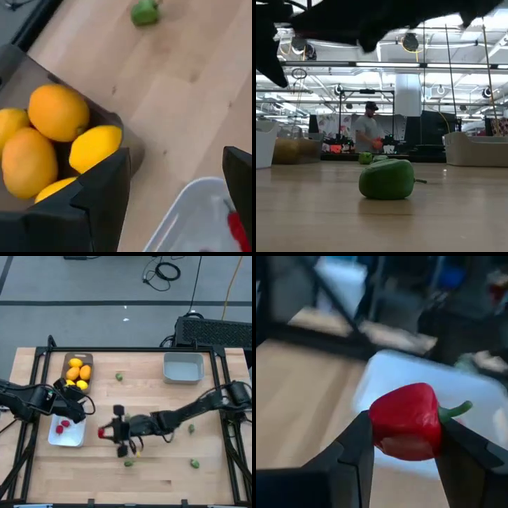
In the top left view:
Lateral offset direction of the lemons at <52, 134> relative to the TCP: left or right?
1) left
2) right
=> 1)
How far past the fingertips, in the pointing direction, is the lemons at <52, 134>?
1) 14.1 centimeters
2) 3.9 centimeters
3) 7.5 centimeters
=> 1)
